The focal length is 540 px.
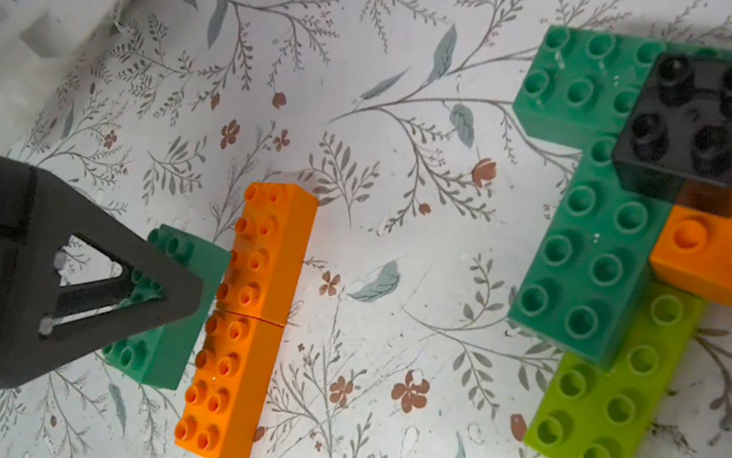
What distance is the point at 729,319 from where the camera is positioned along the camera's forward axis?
169 mm

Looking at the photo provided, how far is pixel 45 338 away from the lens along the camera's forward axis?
185mm

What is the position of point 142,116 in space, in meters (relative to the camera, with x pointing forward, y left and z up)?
(0.410, 0.155, 0.070)

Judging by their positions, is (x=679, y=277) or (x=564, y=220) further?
(x=564, y=220)

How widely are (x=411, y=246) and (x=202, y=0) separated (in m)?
0.263

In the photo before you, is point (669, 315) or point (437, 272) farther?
point (437, 272)

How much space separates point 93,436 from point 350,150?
22.2cm

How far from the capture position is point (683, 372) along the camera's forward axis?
0.170 meters

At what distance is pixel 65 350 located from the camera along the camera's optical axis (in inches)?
7.51

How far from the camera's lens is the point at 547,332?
0.528 feet

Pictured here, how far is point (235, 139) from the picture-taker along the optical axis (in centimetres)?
34.4

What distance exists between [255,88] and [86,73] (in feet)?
0.686

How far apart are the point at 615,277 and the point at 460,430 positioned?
0.089 meters

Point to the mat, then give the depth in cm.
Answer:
[396, 82], 28.7 cm

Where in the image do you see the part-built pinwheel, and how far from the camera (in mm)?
(723, 193), 133 mm

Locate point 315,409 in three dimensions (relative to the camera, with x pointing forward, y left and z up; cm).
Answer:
(24.6, 2.2, -7.9)

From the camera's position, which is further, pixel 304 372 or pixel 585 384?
pixel 304 372

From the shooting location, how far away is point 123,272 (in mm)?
246

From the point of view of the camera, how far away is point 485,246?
228mm
